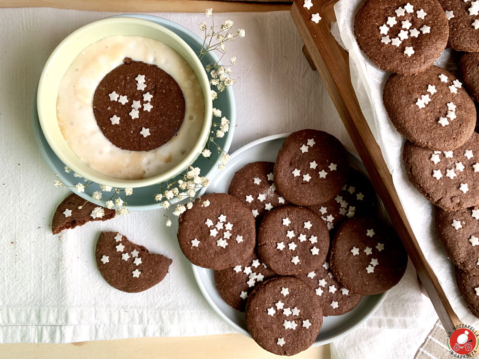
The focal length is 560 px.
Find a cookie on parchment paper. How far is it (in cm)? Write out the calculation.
Position in the image: (430, 109)
Endpoints: (385, 84), (472, 132)
Size in pixels = √((472 - 385)² + (132 - 84)²) = 99 px
Physical size ≈ 6.5 cm
Depth = focal length × physical size / size in pixels = 560 × 6.5 / 99 = 36.8 cm
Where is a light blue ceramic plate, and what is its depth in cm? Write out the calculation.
Position in the image: (207, 278)
Endpoints: (234, 152), (324, 343)
Size in pixels = √((324 - 234)² + (343 - 152)²) = 211 px
Physical size ≈ 17.1 cm
Depth = focal length × physical size / size in pixels = 560 × 17.1 / 211 = 45.4 cm
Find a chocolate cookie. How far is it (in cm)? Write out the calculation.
Position in the image: (139, 106)
Endpoints: (100, 81), (177, 131)
Size in pixels = √((177 - 100)² + (131 - 81)²) = 92 px
Physical size ≈ 6.2 cm
Depth = focal length × physical size / size in pixels = 560 × 6.2 / 92 = 37.7 cm
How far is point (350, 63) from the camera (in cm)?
38.1
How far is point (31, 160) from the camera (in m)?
0.46
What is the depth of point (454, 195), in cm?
37.5
